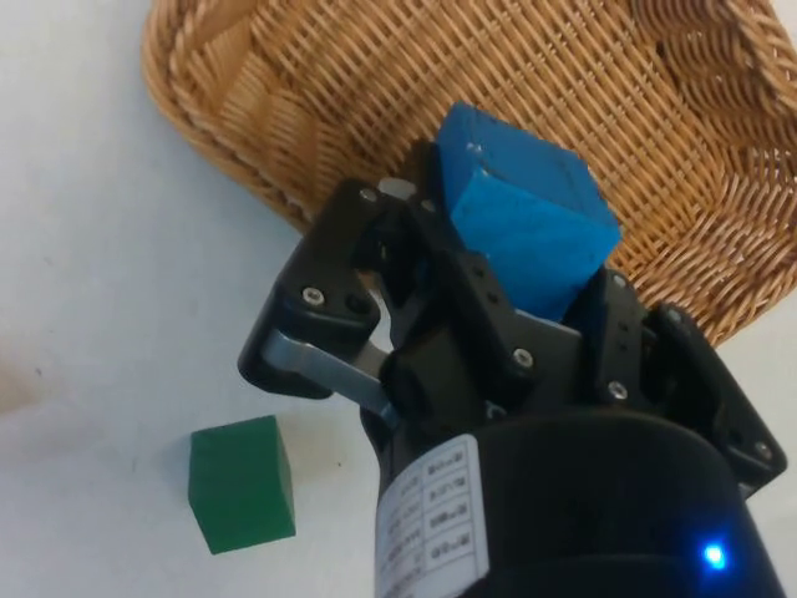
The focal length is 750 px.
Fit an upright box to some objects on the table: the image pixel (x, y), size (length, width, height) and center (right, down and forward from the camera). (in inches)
green cube: [240, 496], [2.0, 1.9, 2.0], [-3.5, 4.1, 17.1] in

